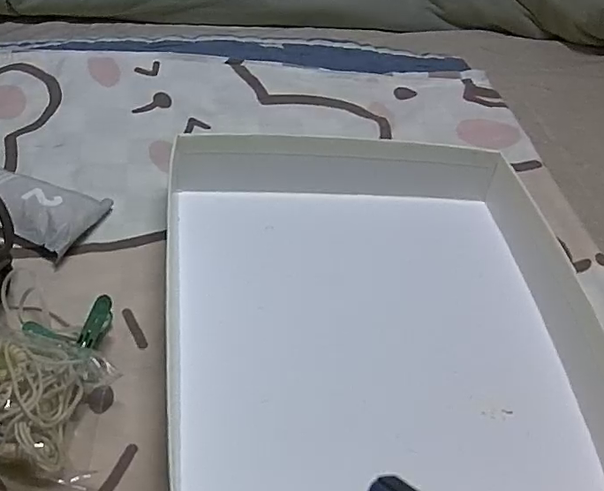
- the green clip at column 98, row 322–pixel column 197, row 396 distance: 7.3 cm
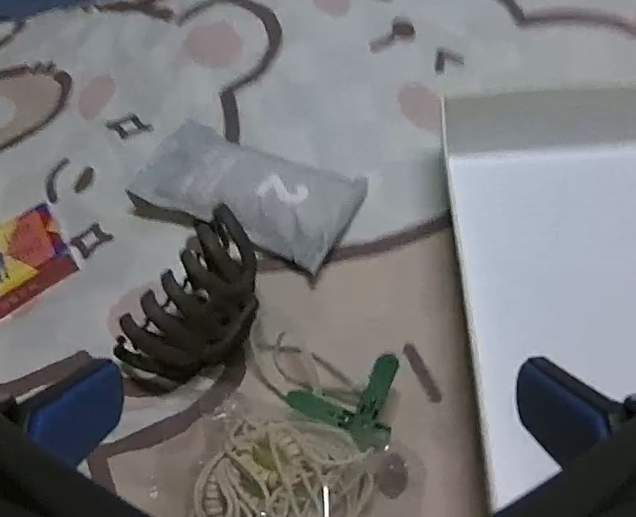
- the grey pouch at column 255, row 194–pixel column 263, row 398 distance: 12.0 cm
